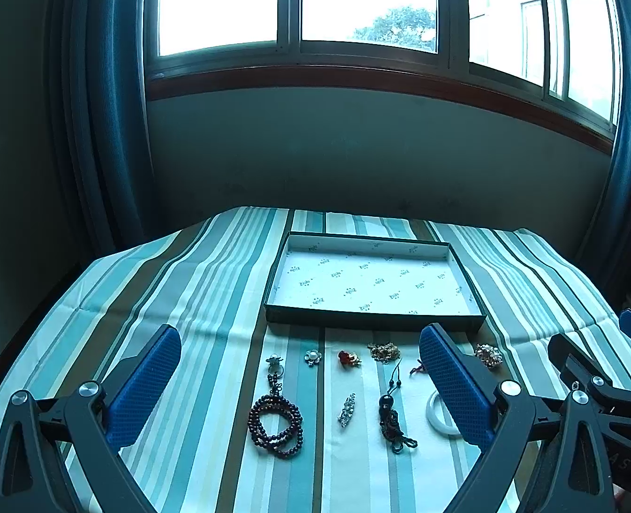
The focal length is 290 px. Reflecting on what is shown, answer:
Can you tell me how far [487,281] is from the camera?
49.3cm

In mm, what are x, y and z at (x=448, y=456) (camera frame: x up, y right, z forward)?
(-216, 146, 231)

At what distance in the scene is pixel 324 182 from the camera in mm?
922

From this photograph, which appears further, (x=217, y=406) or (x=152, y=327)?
(x=152, y=327)

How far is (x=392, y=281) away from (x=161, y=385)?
439 millimetres

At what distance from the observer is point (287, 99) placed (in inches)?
30.64

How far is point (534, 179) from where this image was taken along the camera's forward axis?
2.779 feet

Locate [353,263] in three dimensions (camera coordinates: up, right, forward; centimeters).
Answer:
(-1.2, 6.9, 53.1)

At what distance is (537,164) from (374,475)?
1133mm

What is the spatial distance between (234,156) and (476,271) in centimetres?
78.1

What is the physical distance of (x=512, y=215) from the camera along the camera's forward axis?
0.936m

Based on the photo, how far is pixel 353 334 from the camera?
0.387 meters

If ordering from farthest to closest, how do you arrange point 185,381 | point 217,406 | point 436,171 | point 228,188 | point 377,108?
point 228,188, point 436,171, point 377,108, point 185,381, point 217,406

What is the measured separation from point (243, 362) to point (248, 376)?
23 millimetres

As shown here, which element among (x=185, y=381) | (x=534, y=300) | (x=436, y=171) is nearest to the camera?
(x=185, y=381)

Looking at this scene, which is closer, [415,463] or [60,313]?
[415,463]

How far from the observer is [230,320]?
1.303ft

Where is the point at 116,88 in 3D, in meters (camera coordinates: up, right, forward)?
(0.473, -0.557, 0.563)

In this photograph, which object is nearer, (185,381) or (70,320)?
(185,381)

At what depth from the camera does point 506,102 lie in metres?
0.713

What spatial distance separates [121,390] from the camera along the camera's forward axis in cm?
6.7

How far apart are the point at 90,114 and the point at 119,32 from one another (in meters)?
0.269

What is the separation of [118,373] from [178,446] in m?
0.239
